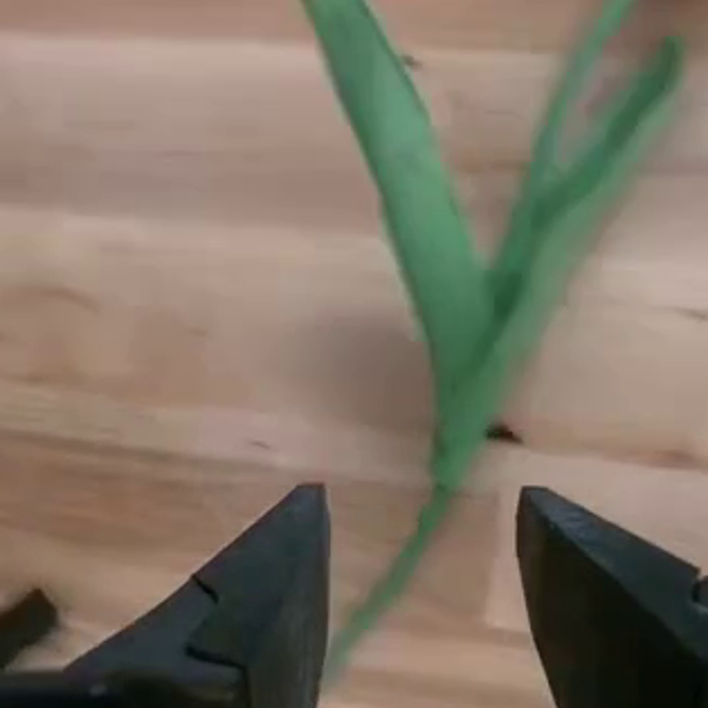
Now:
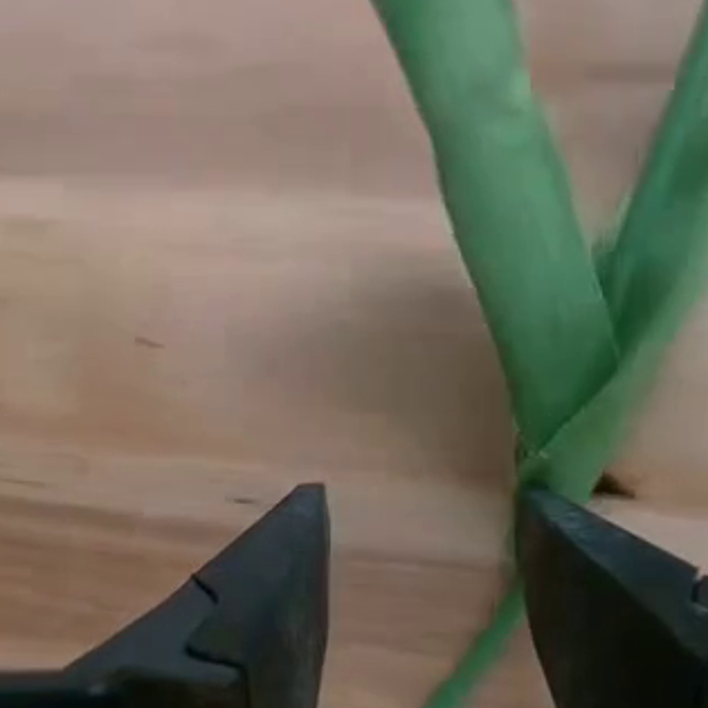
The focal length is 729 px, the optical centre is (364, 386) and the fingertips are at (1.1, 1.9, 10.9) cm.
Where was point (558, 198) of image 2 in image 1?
[465, 240]
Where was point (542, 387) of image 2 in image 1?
[455, 363]
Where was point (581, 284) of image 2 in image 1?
[480, 296]
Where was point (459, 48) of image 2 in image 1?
[389, 130]
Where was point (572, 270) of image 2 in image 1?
[474, 287]
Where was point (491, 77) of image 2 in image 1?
[410, 149]
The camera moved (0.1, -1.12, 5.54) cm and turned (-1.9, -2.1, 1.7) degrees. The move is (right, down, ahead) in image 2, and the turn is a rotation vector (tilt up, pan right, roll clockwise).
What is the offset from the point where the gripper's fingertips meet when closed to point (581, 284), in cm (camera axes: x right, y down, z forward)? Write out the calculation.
Match in image 1: (480, 296)
Lens distortion: small
With the camera's turn undone = (480, 296) rotated by (1.9, 2.1, -1.7) degrees = (505, 267)
Disparity in x = 505 - 581 = -76 px
Pixels from centre = 505 - 364 = 141 px
Depth = (focal length · move right - pixels from centre · move ahead) / disparity = (729 · 0.1 - 141 · 5.54) / (-76) = (72.9 - 781.14) / (-76) = -708.24 / (-76) = 9.3 cm
Right of the camera = (x - centre x) · depth / focal length = (581 - 364) · 9.3 / 729 = 2.8 cm
Down from the camera = (y - centre y) · depth / focal length = (284 - 386) · 9.3 / 729 = -1.3 cm
From the fingertips = (right, down, depth) - fingertips = (2.8, -1.3, 9.3) - (1.1, 1.9, 10.9) = (1.7, -3.2, -1.6) cm
Between the fingers? no
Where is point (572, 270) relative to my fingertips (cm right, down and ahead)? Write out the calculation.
Match in image 1: (474, 287)
Lens distortion: small
With the camera's turn undone = (474, 287) rotated by (1.9, 2.1, -1.7) degrees = (499, 258)
Disparity in x = 499 - 572 = -73 px
Pixels from centre = 499 - 364 = 135 px
Depth = (focal length · move right - pixels from centre · move ahead) / disparity = (729 · 0.1 - 135 · 5.54) / (-73) = (72.9 - 747.9) / (-73) = -675 / (-73) = 9.2 cm
Right of the camera = (x - centre x) · depth / focal length = (572 - 364) · 9.2 / 729 = 2.6 cm
Down from the camera = (y - centre y) · depth / focal length = (270 - 386) · 9.2 / 729 = -1.5 cm
From the fingertips = (right, down, depth) - fingertips = (2.6, -1.5, 9.2) - (1.1, 1.9, 10.9) = (1.5, -3.4, -1.7) cm
Between the fingers? no
